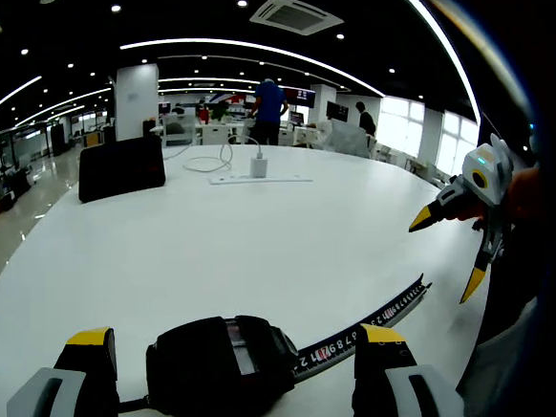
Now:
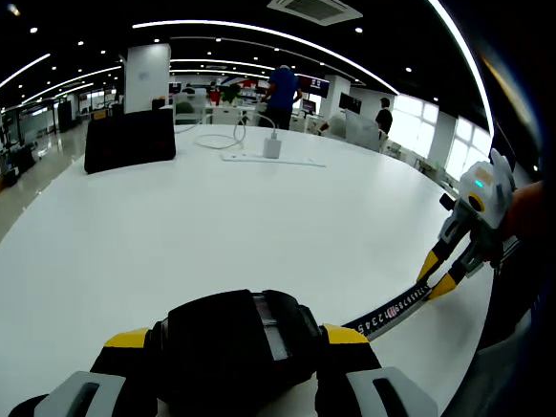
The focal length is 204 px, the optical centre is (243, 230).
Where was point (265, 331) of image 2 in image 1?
[234, 351]
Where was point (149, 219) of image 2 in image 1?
[143, 248]
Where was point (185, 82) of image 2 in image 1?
[174, 102]
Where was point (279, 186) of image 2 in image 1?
[266, 207]
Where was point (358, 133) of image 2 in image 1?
[346, 140]
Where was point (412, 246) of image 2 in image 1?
[402, 252]
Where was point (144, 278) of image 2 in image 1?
[142, 305]
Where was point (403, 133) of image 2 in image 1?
[392, 135]
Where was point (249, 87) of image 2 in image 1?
[238, 103]
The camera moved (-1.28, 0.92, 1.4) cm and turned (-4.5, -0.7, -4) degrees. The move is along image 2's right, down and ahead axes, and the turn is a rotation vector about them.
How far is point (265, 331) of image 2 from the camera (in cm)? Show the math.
In image 1: (234, 351)
Lens distortion: too large to triangulate
Estimated depth ≈ 6.1 cm
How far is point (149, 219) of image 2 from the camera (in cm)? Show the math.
In image 1: (143, 248)
Lens distortion: too large to triangulate
Estimated depth ≈ 24.6 cm
